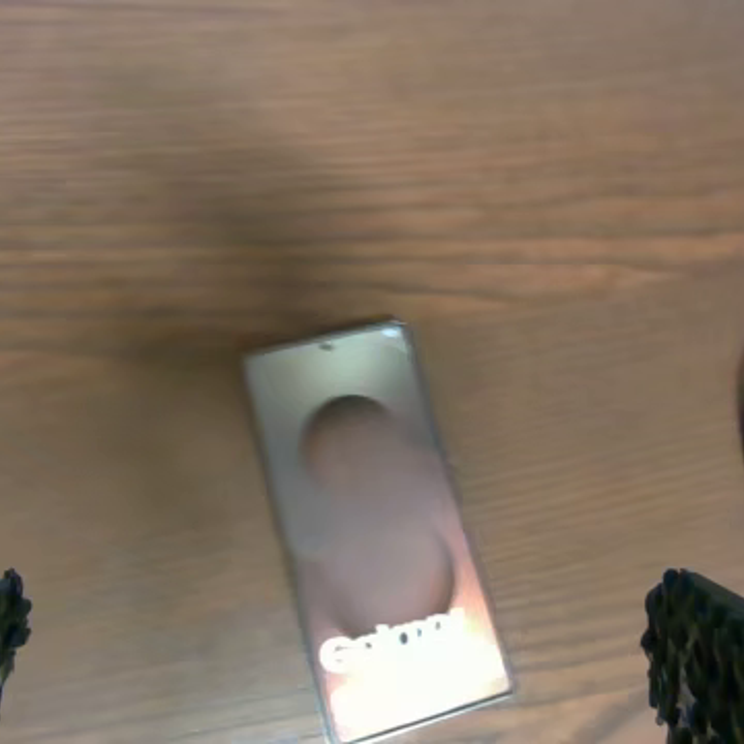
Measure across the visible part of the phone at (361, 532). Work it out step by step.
True size: about 7.5 cm
Opposite edges: (286, 553), (457, 507)
Size in pixels = sqrt((457 - 286)^2 + (553 - 507)^2) = 177 px
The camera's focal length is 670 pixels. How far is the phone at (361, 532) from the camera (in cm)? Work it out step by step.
Distance = focal length * true size / size in pixels = 670 * 7.5 / 177 = 28.4 cm
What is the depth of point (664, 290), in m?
0.343
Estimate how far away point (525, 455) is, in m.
0.304
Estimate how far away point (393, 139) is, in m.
0.347
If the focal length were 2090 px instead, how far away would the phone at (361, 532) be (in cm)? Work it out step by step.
Distance = focal length * true size / size in pixels = 2090 * 7.5 / 177 = 88.6 cm
